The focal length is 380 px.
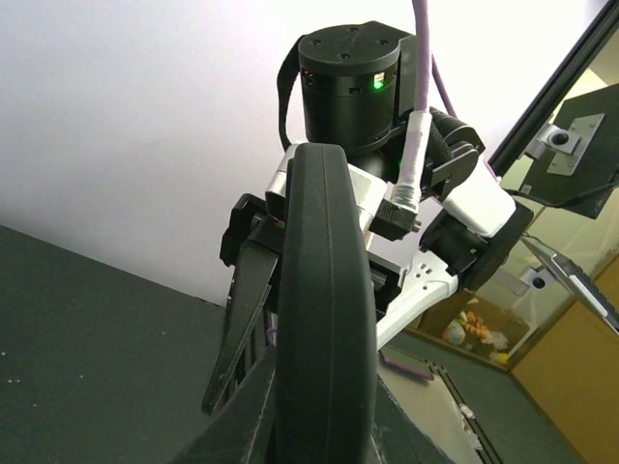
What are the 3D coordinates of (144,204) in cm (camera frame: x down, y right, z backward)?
(-5.3, -29.2, -66.7)

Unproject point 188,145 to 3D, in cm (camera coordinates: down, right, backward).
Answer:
(-15.0, -20.5, -63.7)

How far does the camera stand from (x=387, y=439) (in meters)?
0.064

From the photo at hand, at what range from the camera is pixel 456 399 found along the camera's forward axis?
0.847m

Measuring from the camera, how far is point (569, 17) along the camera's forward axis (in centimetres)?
63.3

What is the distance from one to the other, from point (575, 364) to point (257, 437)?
11.488 ft

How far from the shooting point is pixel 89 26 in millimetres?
546

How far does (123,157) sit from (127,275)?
19.7cm

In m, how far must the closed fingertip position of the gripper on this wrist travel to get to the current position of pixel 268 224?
0.115

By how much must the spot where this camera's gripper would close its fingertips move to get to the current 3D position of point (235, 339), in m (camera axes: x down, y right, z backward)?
(0.015, -0.035, -0.079)

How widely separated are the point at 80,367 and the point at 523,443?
2.726m

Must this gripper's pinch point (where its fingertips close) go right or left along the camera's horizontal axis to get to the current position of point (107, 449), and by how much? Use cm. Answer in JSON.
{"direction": "left", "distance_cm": 21.2}

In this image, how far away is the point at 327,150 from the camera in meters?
0.090

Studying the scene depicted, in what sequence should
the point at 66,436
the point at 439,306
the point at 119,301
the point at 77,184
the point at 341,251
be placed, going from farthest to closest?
the point at 439,306
the point at 77,184
the point at 119,301
the point at 66,436
the point at 341,251

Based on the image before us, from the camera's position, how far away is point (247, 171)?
26.42 inches

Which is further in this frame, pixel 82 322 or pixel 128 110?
pixel 128 110

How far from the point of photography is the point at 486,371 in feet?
9.984

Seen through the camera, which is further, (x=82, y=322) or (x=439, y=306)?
(x=439, y=306)

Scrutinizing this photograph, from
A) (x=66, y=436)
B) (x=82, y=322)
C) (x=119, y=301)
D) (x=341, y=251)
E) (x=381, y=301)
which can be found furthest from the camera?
(x=119, y=301)

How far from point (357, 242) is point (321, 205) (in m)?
0.012

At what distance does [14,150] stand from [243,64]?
38.8 centimetres

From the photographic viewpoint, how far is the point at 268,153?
2.176 feet

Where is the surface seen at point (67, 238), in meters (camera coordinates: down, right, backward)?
(0.006, -0.433, -0.672)

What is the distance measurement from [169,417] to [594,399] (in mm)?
3164

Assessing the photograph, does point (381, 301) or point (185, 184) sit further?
point (185, 184)

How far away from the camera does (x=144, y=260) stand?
71.2cm

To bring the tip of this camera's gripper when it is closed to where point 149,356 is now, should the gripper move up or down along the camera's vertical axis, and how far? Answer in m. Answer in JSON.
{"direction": "down", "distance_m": 0.135}
